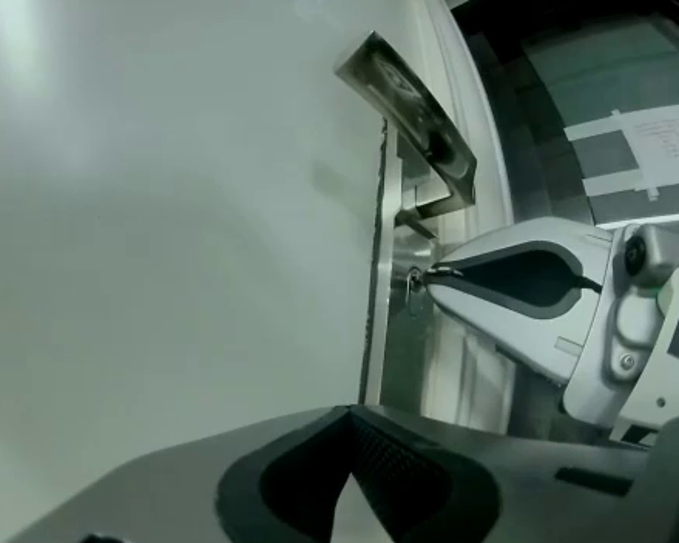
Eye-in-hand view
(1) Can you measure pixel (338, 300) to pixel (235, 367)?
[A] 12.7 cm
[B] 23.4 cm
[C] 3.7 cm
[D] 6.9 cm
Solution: D
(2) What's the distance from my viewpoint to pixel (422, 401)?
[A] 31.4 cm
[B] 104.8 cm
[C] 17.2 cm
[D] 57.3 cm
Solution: C
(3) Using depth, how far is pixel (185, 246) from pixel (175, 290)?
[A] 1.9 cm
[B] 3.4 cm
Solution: A
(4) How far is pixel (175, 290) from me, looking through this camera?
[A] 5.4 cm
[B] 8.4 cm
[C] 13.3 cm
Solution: B
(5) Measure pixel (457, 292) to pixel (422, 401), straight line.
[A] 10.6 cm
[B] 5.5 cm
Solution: A
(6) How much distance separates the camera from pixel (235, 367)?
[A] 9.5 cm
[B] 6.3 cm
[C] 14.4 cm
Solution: A
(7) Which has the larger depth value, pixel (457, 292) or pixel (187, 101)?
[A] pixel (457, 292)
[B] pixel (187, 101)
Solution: A
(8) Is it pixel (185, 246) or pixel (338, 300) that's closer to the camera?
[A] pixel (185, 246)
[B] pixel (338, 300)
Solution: A
